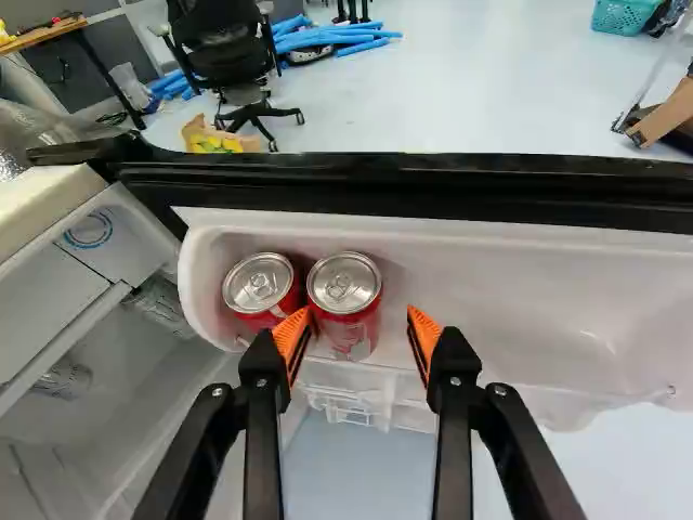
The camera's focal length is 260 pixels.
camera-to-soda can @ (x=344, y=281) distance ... 0.6 feet
